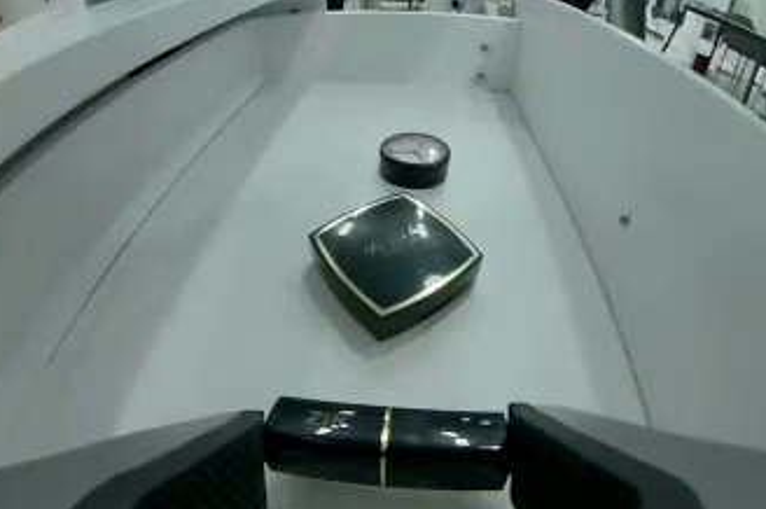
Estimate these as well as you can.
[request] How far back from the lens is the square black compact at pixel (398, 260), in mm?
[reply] 160 mm.
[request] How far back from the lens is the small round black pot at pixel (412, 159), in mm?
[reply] 227 mm.
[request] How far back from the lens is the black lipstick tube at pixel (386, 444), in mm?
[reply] 97 mm.
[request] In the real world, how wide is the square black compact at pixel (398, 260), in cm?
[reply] Around 6.9 cm, I'd say.
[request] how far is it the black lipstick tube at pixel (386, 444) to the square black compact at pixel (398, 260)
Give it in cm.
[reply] They're about 8.3 cm apart.
